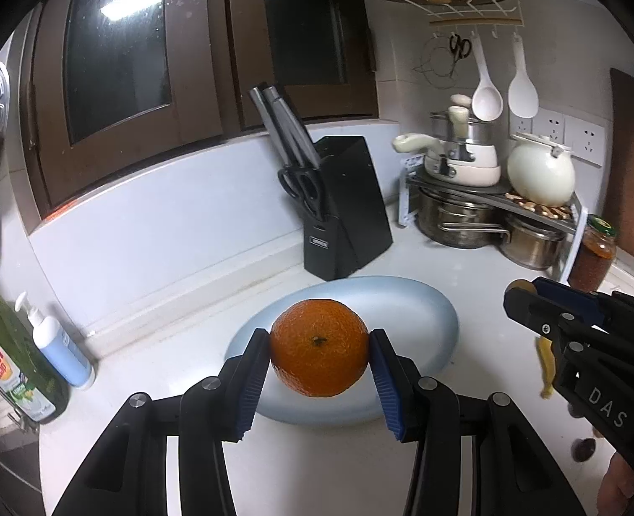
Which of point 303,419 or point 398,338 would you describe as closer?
point 303,419

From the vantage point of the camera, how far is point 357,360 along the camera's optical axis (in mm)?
100

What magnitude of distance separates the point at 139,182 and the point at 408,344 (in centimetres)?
43.0

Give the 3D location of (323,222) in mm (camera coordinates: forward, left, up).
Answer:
(398, -10, 56)

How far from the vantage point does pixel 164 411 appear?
0.061 m

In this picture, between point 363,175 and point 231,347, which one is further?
point 363,175

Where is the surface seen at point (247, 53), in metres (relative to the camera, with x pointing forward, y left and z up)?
(0.349, 0.127, 0.375)

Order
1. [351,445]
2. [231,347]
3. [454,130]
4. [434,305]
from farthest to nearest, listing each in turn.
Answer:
[454,130] → [434,305] → [231,347] → [351,445]

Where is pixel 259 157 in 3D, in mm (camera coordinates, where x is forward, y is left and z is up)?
(390, 92, 163)

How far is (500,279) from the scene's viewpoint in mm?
386

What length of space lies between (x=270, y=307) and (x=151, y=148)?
12.13 inches

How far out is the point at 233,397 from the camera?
0.067 m

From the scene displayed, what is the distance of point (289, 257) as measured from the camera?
19.03 inches

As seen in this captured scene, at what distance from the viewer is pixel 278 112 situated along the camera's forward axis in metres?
0.273

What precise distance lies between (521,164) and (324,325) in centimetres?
49.5

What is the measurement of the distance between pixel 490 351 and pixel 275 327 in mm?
306

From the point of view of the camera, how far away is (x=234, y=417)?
0.061 metres

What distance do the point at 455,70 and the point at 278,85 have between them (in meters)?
0.427

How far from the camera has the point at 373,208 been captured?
426 millimetres

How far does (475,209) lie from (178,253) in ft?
1.772

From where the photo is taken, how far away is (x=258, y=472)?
7.14 inches

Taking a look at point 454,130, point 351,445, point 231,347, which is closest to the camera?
point 351,445

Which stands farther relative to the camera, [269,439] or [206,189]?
[206,189]
